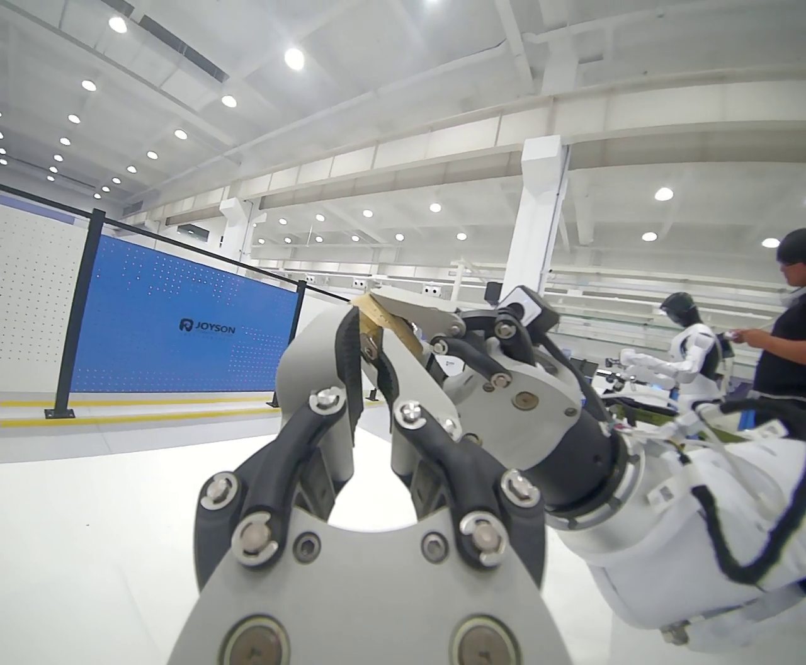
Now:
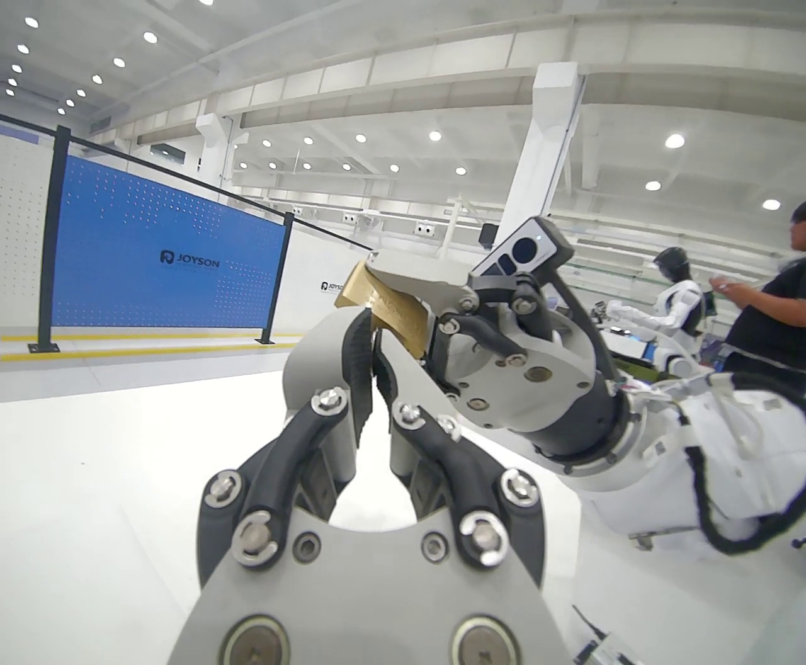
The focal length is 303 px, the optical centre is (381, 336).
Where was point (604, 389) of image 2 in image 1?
[598, 429]
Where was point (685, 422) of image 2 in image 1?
[686, 461]
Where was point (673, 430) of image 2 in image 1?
[676, 472]
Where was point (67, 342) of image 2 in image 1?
[83, 408]
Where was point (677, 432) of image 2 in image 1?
[681, 474]
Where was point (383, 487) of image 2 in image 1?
hidden
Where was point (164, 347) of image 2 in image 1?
[177, 413]
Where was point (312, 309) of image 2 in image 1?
hidden
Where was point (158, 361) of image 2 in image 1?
[170, 426]
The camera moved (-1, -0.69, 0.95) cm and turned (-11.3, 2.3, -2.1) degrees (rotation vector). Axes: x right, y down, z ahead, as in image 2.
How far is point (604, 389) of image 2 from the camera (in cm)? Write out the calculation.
Same point in image 1: (598, 429)
Lens distortion: small
Corrected for the turn = (598, 429) rotated by (11.3, -2.3, 2.1) degrees = (570, 372)
Shift in x = 570 − 604 = -34 px
Pixels from centre = 570 − 381 = 189 px
Depth = (focal length × move right − pixels from centre × move ahead) ÷ shift = (303 × (-1) − 189 × 0.95) ÷ (-34) = (-303 − 179.55) ÷ (-34) = -482.55 ÷ (-34) = 14.2 cm
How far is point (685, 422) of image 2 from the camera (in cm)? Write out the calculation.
Same point in image 1: (686, 461)
Lens distortion: too large to triangulate
Depth by eye ≈ 14.6 cm
